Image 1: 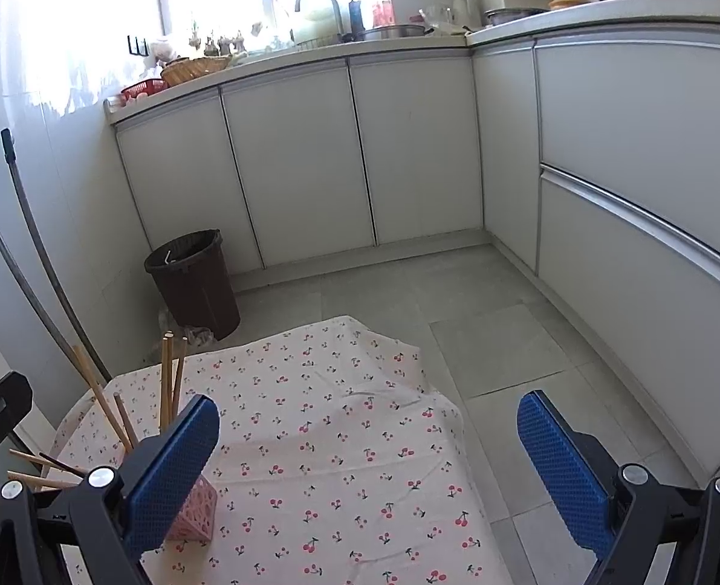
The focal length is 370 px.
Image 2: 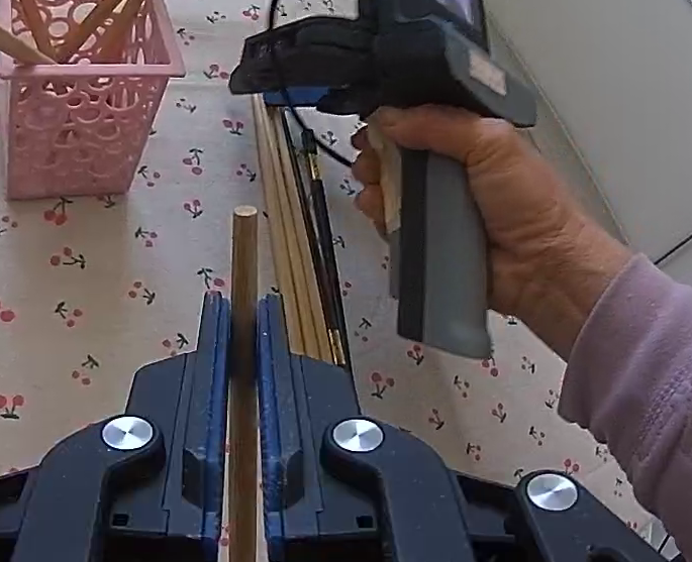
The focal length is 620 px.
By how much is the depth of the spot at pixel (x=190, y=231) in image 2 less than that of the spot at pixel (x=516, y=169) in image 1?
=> 63.1 cm
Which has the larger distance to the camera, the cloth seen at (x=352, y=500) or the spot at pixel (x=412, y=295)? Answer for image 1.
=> the spot at pixel (x=412, y=295)
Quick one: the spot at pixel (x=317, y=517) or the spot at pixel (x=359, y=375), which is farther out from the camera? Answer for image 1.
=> the spot at pixel (x=359, y=375)
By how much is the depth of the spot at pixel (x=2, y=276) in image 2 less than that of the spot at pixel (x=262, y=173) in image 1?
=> 87.1 cm
